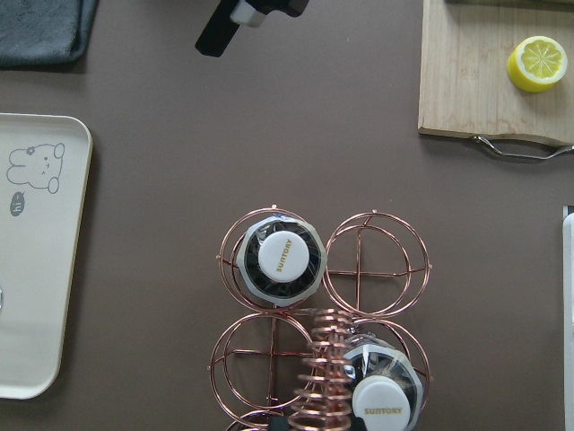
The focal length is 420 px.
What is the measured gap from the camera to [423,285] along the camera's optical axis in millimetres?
449

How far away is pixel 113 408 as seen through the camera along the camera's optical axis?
43.1 centimetres

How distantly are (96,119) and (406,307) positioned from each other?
0.410 meters

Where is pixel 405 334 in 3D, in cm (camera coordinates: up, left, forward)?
(-12.4, -12.6, 44.4)

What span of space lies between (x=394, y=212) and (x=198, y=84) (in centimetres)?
27.3

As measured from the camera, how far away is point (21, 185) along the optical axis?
0.472 meters

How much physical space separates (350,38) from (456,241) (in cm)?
27.2

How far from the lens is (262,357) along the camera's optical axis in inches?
17.34

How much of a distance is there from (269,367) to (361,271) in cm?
14.2

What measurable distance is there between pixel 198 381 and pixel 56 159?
0.296 metres

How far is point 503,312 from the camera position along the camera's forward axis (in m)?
0.449

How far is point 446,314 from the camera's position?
0.449 m

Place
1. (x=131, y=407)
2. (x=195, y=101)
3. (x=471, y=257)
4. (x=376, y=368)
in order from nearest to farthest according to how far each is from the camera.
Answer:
(x=376, y=368), (x=131, y=407), (x=471, y=257), (x=195, y=101)

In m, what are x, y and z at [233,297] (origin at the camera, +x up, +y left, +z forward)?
(-0.086, 0.058, 0.451)

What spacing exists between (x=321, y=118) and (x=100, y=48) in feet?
0.926

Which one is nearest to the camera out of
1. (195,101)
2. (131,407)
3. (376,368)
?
(376,368)

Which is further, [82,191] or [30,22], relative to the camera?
[30,22]

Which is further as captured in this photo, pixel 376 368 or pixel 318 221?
pixel 318 221

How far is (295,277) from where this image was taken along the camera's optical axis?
31.3 cm

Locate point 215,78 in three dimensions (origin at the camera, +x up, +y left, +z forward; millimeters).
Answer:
(166, 86, 498)

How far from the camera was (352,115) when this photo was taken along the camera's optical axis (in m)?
0.489

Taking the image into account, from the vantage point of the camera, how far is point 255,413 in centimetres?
42.2

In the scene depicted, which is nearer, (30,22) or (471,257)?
(471,257)
